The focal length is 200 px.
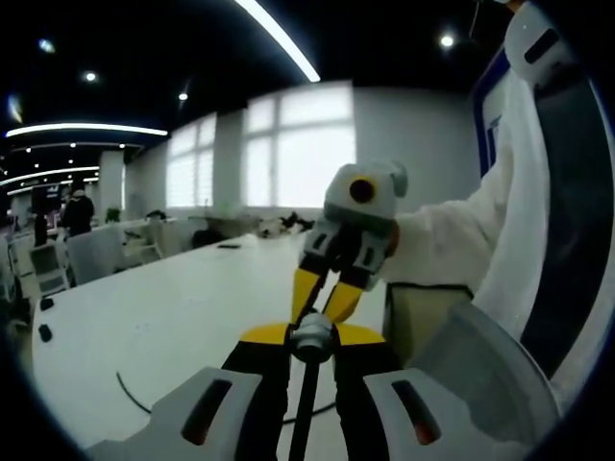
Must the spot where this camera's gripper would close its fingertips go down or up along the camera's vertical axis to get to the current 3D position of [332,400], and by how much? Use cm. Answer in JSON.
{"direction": "down", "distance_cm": 24.4}

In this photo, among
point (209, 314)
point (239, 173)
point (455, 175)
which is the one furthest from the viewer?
point (239, 173)

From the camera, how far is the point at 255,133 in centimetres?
263.6

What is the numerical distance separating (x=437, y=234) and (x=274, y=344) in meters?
0.28

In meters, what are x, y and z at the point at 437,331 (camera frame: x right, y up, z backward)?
(0.182, -0.142, -0.225)

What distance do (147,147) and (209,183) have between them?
2.77m

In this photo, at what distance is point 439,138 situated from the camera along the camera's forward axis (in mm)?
1863

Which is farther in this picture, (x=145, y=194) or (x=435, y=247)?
(x=145, y=194)

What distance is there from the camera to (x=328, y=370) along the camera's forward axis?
35.5 centimetres

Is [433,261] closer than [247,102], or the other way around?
[433,261]

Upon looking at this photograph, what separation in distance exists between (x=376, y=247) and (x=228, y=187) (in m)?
3.12

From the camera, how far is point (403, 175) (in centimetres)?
20.4

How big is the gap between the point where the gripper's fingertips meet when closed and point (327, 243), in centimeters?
9.7

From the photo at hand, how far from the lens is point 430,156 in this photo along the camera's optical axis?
6.412 ft

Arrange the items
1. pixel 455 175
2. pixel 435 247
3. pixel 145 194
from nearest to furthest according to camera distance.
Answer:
pixel 435 247, pixel 455 175, pixel 145 194

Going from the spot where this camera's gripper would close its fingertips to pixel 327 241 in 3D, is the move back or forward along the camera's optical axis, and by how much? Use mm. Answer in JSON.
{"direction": "forward", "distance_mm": 85}

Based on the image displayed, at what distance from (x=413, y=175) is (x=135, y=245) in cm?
344.2

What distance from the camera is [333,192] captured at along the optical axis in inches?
8.28

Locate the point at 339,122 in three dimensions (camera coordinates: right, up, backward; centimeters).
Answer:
(36.3, 137.0, -225.2)

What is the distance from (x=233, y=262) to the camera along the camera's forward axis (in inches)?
40.75

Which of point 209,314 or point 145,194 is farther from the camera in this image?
point 145,194

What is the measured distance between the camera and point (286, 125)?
2.47m

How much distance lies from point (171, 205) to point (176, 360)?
410.1 centimetres

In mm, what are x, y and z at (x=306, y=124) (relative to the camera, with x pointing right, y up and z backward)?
(-58, 1410, -2389)

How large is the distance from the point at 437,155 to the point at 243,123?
2.72m

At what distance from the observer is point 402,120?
1981mm

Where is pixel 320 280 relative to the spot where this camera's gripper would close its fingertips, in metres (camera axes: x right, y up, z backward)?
(0.005, 0.017, -0.057)
